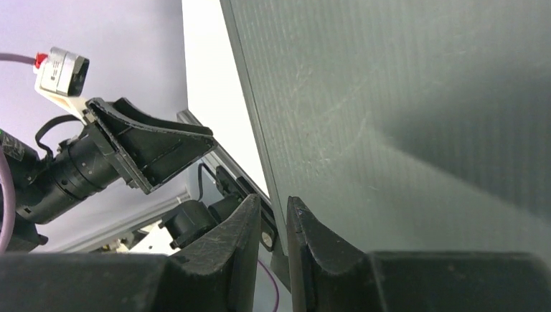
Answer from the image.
which one closer to camera, the point at (527,120) or the point at (242,192)? Reply in plain English. The nearer to the camera, of the point at (527,120) and the point at (242,192), is the point at (527,120).
What's the camera's distance to the point at (403,127)? (in m) Reply in plain English. Measured from the camera, the point at (403,127) is 0.160 m away.
Compute the depth difference, the point at (64,132) minus the point at (322,58). (in m) Reply in plain English. The additional distance from the camera to the point at (64,132), beyond the point at (322,58), is 0.381 m.
Q: distance between the point at (354,229) and the point at (64,132)? (in m) Reply in plain English. The distance from the point at (354,229) to the point at (64,132) is 0.577 m.
